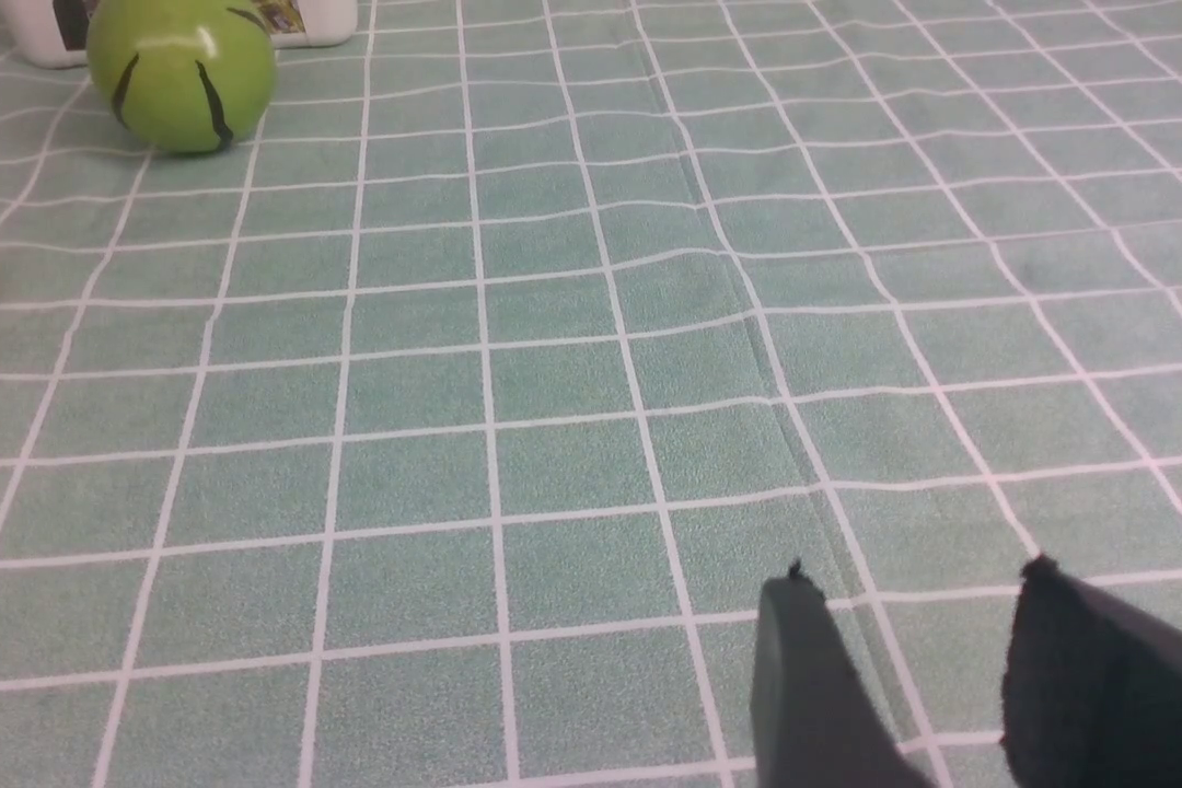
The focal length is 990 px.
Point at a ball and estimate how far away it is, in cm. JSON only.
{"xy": [183, 70], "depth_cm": 40.3}
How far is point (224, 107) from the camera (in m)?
0.419
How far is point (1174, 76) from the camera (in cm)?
46.8
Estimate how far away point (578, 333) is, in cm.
34.5
